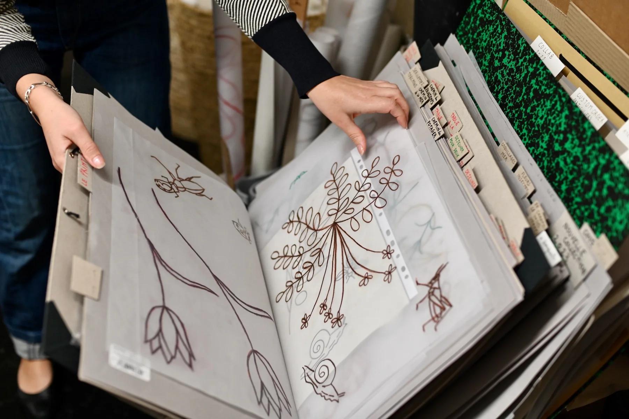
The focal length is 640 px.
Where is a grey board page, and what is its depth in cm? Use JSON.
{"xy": [160, 381], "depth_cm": 83.1}
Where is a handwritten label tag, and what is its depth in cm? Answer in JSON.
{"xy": [572, 248], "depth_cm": 84.6}
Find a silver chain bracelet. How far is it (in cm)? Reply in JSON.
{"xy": [29, 94], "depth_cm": 102.6}
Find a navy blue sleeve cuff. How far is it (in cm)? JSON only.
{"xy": [294, 52], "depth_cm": 115.2}
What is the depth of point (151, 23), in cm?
135.7
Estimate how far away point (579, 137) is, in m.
0.880
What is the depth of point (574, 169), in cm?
89.3
